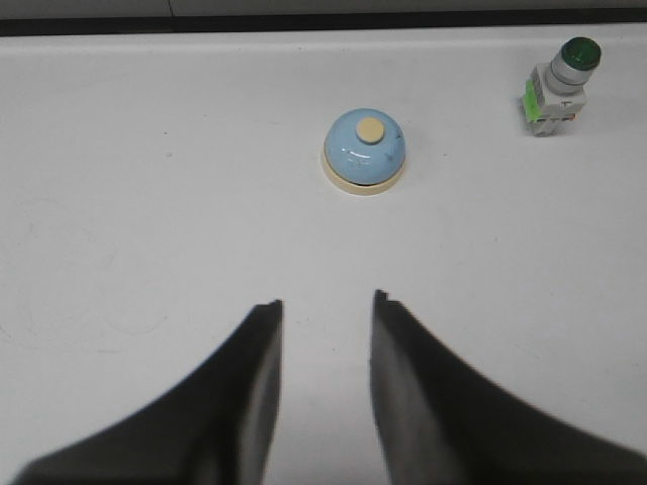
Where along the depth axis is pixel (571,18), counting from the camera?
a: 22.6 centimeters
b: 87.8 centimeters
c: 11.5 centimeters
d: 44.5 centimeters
d: 44.5 centimeters

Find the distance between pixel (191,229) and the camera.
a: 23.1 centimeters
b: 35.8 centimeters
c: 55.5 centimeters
b: 35.8 centimeters

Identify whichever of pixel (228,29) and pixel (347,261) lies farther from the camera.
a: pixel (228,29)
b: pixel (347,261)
a: pixel (228,29)

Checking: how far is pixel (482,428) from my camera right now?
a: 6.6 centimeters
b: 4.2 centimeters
a: 6.6 centimeters

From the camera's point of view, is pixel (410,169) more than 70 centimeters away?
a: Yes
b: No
b: No

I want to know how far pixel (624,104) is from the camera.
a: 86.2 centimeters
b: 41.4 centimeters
b: 41.4 centimeters

